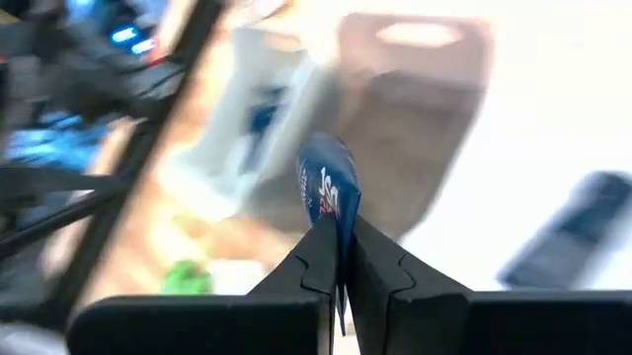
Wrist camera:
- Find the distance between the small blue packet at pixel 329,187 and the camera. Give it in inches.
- About 4.1 in.
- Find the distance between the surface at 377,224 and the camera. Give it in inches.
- About 11.6 in.
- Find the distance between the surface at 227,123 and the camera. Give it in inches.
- About 15.8 in.
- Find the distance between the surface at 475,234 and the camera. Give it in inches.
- About 9.8 in.
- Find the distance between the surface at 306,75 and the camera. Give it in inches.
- About 11.2 in.
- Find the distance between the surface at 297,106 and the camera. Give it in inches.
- About 11.4 in.
